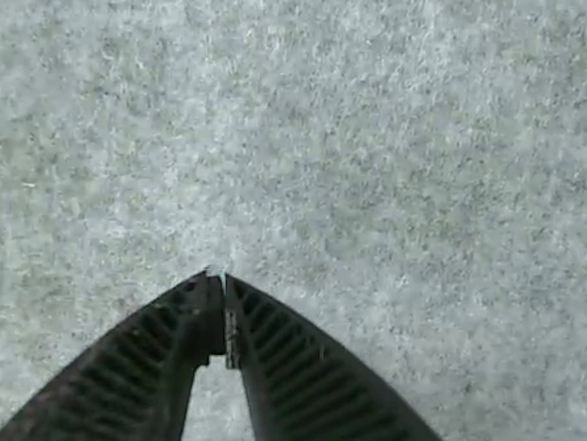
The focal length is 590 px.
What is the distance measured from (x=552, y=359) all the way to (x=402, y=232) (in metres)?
0.061

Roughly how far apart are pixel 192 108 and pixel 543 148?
0.333ft

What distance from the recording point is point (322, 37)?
0.161 meters

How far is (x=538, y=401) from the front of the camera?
185 mm

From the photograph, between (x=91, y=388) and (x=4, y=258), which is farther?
(x=4, y=258)

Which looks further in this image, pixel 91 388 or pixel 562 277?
pixel 562 277

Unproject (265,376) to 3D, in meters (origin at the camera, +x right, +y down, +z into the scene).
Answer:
(-0.005, 0.027, 0.102)

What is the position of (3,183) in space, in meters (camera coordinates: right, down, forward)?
(-0.076, -0.010, 0.151)

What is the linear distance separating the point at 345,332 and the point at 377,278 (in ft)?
0.059

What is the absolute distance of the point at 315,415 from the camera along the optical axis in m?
0.092

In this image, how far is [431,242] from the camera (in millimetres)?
174

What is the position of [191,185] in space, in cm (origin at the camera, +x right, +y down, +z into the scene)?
(-2.8, -0.9, 15.9)

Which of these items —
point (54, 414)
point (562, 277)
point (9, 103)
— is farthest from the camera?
point (562, 277)

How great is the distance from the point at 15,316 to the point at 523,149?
0.150 m

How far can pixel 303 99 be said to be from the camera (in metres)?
0.162

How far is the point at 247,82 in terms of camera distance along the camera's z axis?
158 mm

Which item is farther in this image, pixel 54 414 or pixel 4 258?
pixel 4 258

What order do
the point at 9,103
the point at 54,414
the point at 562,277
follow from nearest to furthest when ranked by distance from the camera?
the point at 54,414
the point at 9,103
the point at 562,277

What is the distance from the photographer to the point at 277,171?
16.3 cm

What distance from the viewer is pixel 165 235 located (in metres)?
0.160

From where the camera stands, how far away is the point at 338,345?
0.109 m

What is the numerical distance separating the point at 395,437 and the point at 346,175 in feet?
0.300

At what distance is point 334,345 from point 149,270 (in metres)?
0.070
